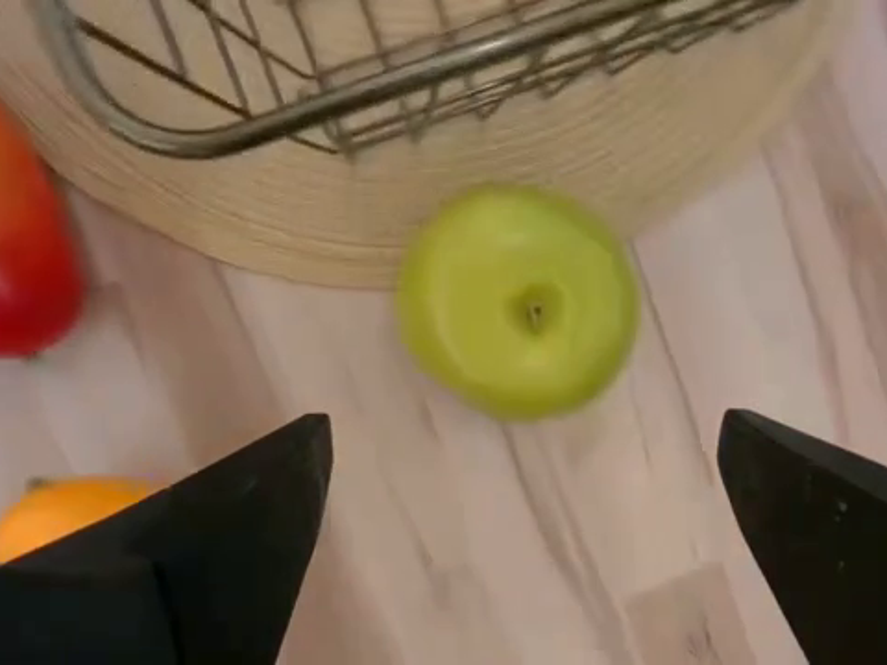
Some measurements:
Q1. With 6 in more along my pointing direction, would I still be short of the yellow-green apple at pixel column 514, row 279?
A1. No.

